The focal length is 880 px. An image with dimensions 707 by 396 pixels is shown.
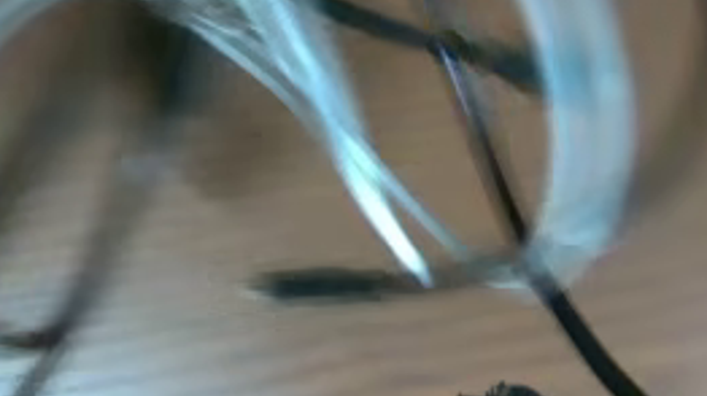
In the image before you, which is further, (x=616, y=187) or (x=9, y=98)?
(x=616, y=187)

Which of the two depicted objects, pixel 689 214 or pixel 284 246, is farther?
pixel 689 214

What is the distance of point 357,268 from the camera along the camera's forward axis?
24.1cm

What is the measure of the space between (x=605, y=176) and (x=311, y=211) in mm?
97

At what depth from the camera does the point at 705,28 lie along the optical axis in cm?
29.4

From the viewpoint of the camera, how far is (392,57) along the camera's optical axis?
0.796ft

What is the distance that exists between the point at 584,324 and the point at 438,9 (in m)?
0.10

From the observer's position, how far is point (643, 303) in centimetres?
28.8

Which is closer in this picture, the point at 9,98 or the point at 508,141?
the point at 9,98

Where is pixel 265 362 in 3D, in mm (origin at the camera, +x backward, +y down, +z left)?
(-231, 42, 23)

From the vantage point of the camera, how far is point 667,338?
29.3cm

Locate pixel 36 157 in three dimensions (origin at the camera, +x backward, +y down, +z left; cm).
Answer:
(-20.0, -0.9, 7.5)

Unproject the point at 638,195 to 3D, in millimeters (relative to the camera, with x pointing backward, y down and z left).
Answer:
(-285, -2, -85)

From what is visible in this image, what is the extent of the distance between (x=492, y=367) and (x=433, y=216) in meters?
0.05

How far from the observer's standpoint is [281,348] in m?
0.23

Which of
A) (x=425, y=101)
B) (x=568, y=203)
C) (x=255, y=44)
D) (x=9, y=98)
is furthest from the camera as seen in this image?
(x=568, y=203)

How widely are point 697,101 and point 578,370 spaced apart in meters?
0.09

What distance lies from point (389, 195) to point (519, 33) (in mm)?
63

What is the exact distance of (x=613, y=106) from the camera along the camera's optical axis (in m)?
0.28

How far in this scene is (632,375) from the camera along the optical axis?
28.7cm

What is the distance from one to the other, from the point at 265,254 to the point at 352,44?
61mm

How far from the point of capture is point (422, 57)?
24.7cm

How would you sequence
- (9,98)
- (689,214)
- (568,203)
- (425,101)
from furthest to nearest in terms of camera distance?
(689,214) > (568,203) > (425,101) > (9,98)
